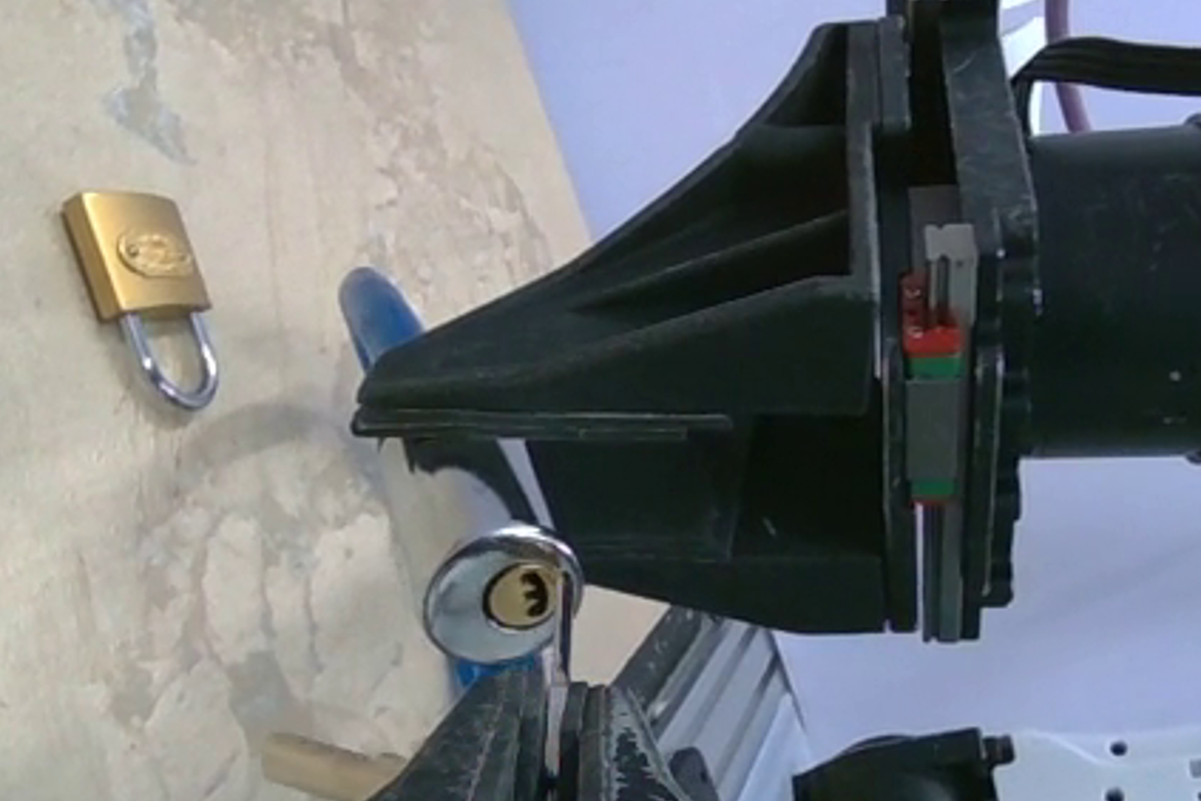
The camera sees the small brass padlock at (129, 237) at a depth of 311 mm.
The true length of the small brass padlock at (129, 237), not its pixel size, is 58 mm.
